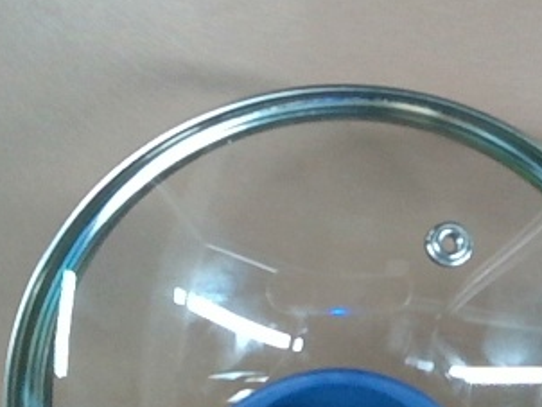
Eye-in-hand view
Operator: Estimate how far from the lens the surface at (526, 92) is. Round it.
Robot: 26 cm
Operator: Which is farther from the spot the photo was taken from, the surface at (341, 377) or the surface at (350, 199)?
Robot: the surface at (350, 199)
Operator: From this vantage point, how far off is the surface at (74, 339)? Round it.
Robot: 25 cm
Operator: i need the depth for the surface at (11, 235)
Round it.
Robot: 29 cm
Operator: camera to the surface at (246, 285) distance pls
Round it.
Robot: 26 cm
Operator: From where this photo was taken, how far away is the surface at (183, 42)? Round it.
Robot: 27 cm
